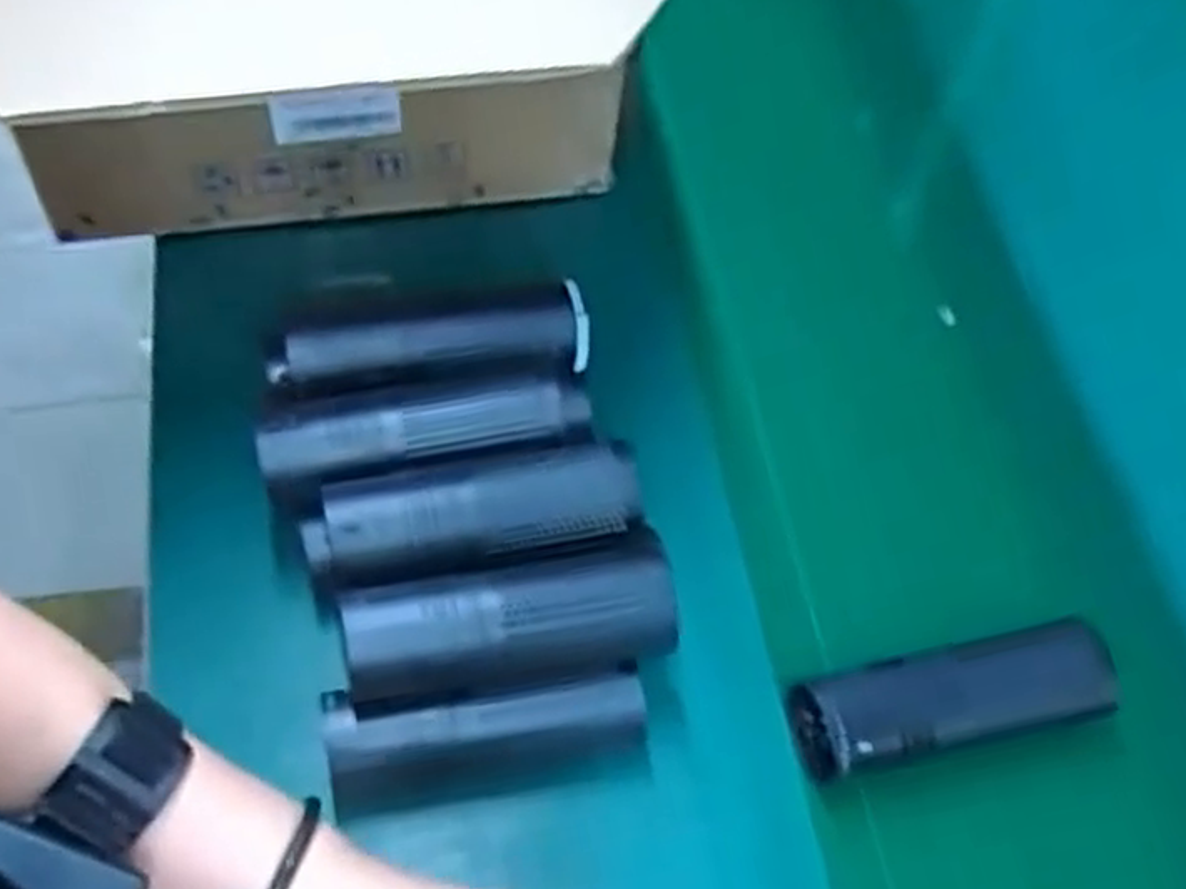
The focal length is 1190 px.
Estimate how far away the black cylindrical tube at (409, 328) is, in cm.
66.8
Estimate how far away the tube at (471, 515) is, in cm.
61.7
